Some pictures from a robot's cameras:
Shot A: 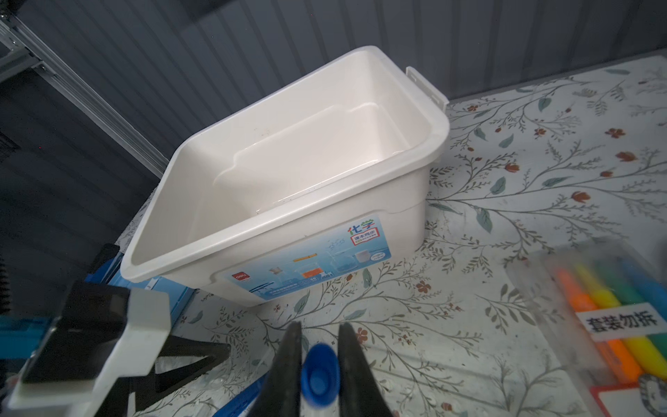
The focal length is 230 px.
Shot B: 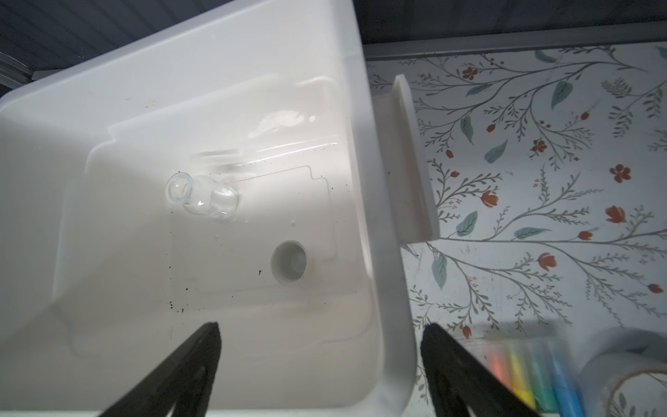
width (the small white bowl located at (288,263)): 45 mm
